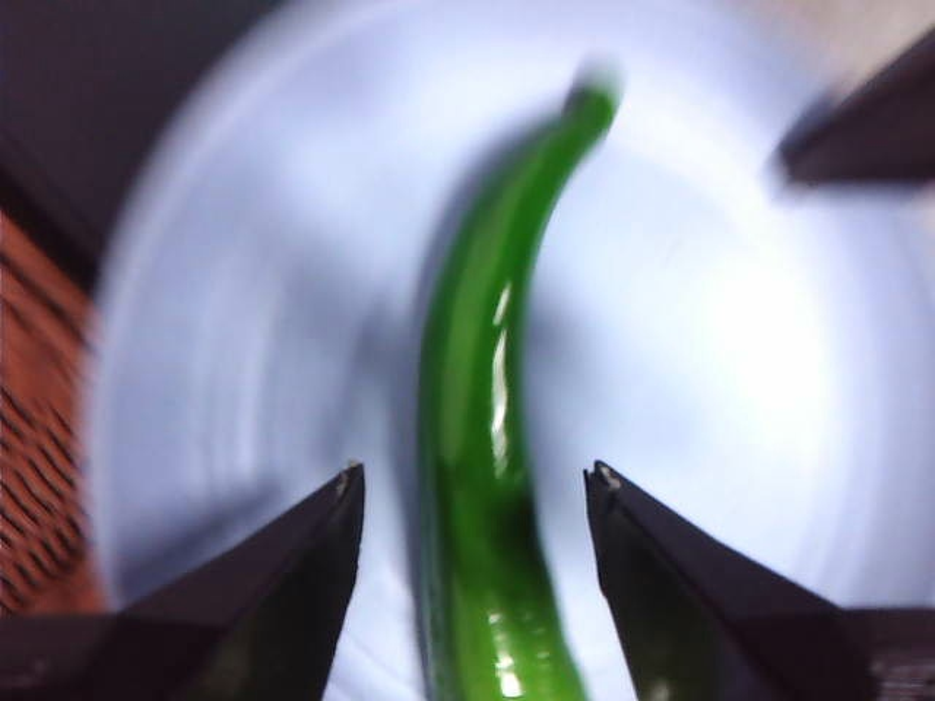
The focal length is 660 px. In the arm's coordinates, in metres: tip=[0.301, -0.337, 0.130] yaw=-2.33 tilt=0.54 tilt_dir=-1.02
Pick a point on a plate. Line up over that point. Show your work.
Plate: at (745, 378)
Where the gripper would land: (457, 480)
Gap right in the image ≈ 0.086 m
Gap up in the image ≈ 0.028 m
Image right, in the arm's axes = (cos(yaw), sin(yaw)) = (cos(-2.33), sin(-2.33)) = (-0.688, -0.725)
Image up, in the arm's axes = (-sin(yaw), cos(yaw)) = (0.725, -0.688)
Move = gap right * image right + gap up * image up = 0.086 * (-0.688, -0.725) + 0.028 * (0.725, -0.688) = (-0.039, -0.082) m
Target = tip + move = (0.301, -0.337) + (-0.039, -0.082) = (0.262, -0.419) m
Distance to move = sqrt((-0.039)^2 + (-0.082)^2) = 0.091 m
Already lined up (within 0.02 m)? 0.091 >= 0.02, so no
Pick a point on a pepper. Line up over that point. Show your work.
Pepper: at (494, 643)
Where the gripper would land: (457, 480)
Gap right in the image ≈ 0.009 m
Gap up in the image ≈ -0.038 m
Image right, in the arm's axes = (cos(yaw), sin(yaw)) = (cos(-2.33), sin(-2.33)) = (-0.688, -0.725)
Image up, in the arm's axes = (-sin(yaw), cos(yaw)) = (0.725, -0.688)
Move = gap right * image right + gap up * image up = 0.009 * (-0.688, -0.725) + (-0.038) * (0.725, -0.688) = (-0.034, 0.020) m
Target = tip + move = (0.301, -0.337) + (-0.034, 0.020) = (0.267, -0.317) m
Distance to move = sqrt((-0.034)^2 + 0.020^2) = 0.039 m
Already lined up (within 0.02 m)? 0.039 >= 0.02, so no
